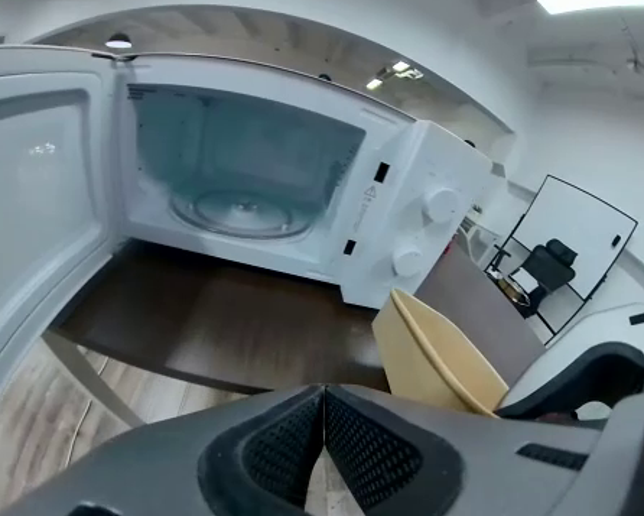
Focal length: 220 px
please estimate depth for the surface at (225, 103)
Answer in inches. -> 15.4 inches
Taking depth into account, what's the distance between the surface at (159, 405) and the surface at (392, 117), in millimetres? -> 358 millimetres
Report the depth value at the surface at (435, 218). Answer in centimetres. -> 22.1 centimetres
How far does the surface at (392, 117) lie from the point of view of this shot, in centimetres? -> 20.8 centimetres
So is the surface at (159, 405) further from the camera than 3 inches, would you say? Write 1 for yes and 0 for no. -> 1
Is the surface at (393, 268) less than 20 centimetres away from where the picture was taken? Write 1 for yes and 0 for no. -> 0
